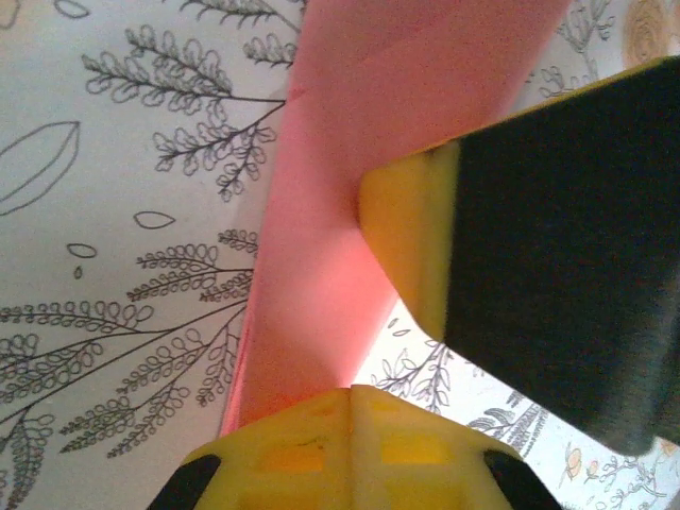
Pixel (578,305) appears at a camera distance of 5.8 centimetres.
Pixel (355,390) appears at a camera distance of 8.7 centimetres.
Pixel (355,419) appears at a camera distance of 7.4 centimetres.
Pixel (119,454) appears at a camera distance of 8.0 centimetres.
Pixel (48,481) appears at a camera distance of 7.5 centimetres.
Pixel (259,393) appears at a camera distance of 9.5 centimetres.
